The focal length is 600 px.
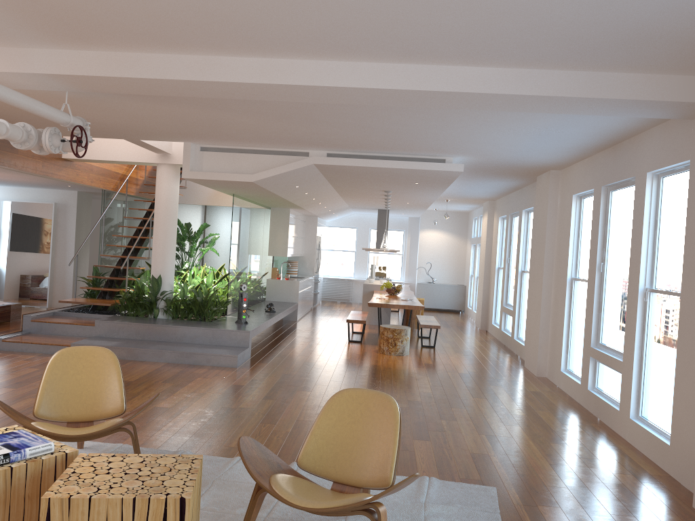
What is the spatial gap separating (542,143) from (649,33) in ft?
9.24

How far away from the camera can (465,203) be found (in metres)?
13.5

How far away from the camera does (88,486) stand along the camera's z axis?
7.82 ft

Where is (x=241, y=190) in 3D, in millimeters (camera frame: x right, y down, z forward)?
(-1539, -1008, 8722)

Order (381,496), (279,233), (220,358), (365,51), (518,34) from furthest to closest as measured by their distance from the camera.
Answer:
(279,233)
(220,358)
(365,51)
(518,34)
(381,496)

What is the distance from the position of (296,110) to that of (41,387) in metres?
2.96

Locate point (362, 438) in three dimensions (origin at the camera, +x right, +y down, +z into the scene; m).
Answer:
(0.08, 0.96, 3.25)

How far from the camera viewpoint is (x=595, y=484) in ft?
13.6

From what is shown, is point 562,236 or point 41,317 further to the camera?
point 41,317

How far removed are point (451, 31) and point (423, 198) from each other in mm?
7569

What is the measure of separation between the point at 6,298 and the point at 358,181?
307 inches

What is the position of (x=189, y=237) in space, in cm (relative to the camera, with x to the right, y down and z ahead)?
(-314, -47, 1198)

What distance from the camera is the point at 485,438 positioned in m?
5.06

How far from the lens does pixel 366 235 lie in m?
17.2

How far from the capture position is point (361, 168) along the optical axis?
7447mm

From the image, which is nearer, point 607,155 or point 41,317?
point 607,155

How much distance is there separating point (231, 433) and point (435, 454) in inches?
63.1

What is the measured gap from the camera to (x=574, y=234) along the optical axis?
7.23 m

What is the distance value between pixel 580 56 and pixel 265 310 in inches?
292

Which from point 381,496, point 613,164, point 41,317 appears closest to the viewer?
point 381,496

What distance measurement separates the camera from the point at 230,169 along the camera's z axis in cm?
748

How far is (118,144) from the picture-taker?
858 cm

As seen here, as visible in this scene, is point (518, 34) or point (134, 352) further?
point (134, 352)
